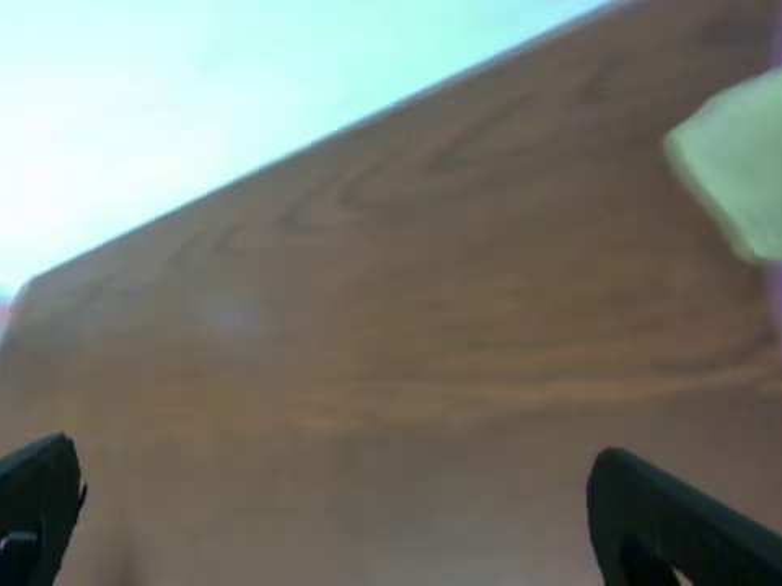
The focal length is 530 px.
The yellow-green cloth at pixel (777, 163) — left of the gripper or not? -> no
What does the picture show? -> A blurry view of a brown wood-grain surface with a pale green item at the right edge and dark gripper fingers in the lower corners.
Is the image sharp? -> No, it's blurry
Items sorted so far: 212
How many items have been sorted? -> 212 items
